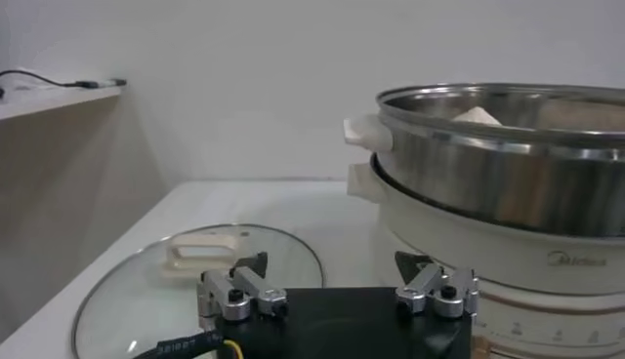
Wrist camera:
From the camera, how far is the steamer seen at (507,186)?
About 228 millimeters
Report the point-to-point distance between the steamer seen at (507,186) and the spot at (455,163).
About 39 millimeters
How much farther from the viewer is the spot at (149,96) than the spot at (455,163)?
About 415 millimeters
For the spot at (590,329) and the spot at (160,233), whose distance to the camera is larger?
The spot at (160,233)
